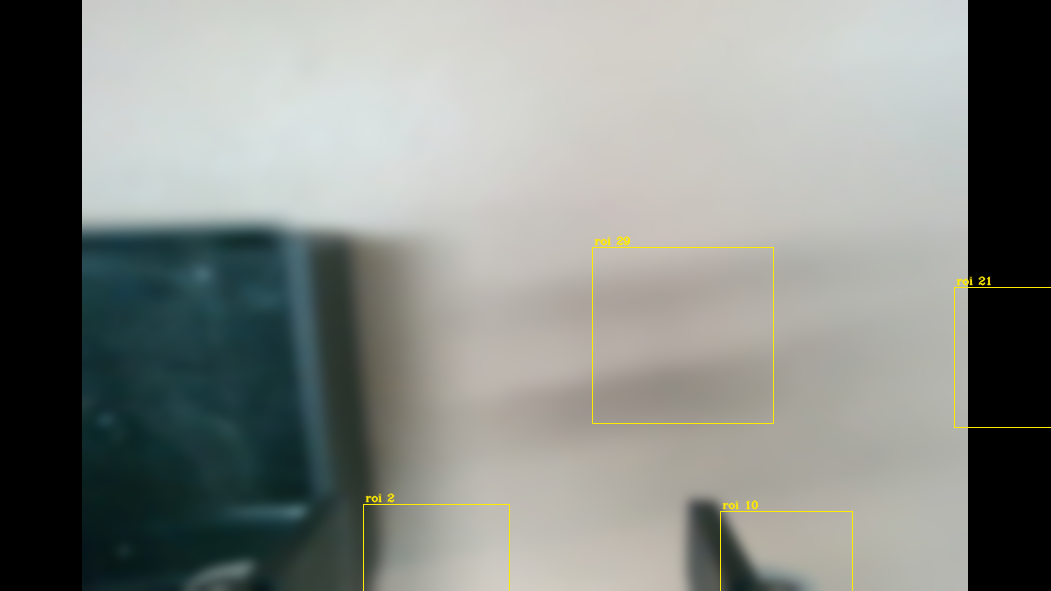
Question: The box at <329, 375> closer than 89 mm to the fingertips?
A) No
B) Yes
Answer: A)

